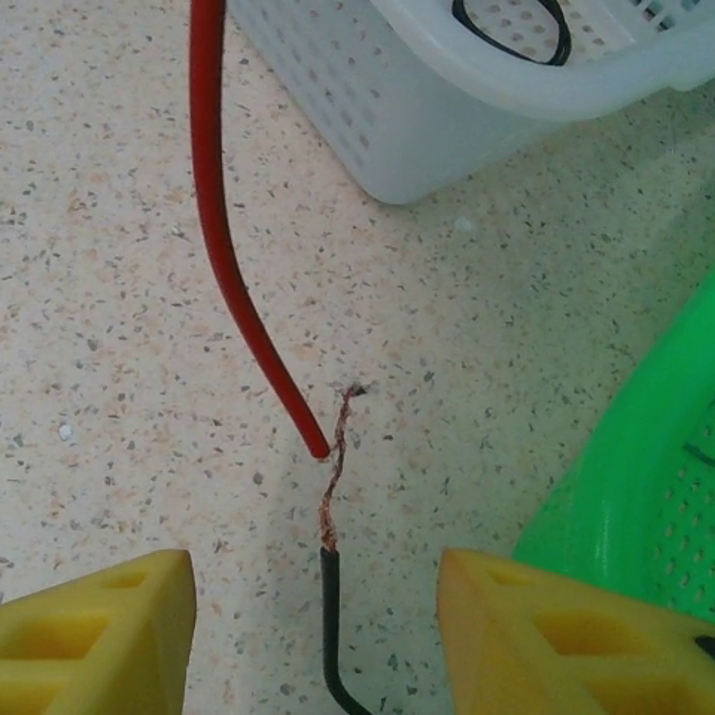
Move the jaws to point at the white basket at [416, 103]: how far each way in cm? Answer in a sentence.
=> For a straight-on approach to the white basket at [416, 103], shift the end effector 2.9 cm to the right and 6.6 cm up.
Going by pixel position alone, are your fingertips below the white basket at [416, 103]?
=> Yes.
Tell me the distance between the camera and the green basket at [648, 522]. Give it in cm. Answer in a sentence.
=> Looking through the camera, the green basket at [648, 522] is about 11.0 cm away.
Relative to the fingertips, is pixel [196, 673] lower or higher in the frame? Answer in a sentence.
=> Pixel [196, 673] is lower in the frame.
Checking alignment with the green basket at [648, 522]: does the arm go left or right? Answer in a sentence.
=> The green basket at [648, 522] lies to the gripper's right.
